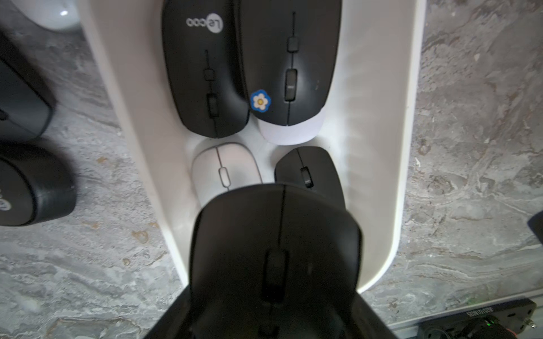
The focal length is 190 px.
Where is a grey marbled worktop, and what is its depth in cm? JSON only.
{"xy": [470, 147], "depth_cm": 20.2}
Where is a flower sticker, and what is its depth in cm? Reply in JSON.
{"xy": [261, 101], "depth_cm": 11.2}
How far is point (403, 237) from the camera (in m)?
0.231
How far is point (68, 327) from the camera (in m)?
0.210
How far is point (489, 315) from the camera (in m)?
0.294
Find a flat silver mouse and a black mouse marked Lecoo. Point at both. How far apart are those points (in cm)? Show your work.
Flat silver mouse: pixel (226, 167), depth ~ 15.3 cm
Black mouse marked Lecoo: pixel (206, 73), depth ~ 12.0 cm
Gap in the image plane ~ 5.5 cm
Depth gap = 15.3 - 12.0 = 3.3 cm
Distance = sqrt(gap in the image plane**2 + depth gap**2) = sqrt(5.5**2 + 3.3**2) = 6.4 cm
